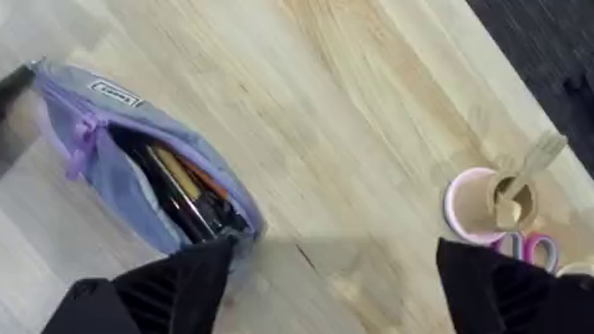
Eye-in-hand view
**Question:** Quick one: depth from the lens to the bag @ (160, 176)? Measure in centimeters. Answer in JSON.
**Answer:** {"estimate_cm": 39.5}

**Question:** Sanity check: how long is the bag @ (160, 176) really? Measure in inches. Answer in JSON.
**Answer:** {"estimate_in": 8.3}

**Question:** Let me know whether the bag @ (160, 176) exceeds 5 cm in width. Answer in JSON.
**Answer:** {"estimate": true}

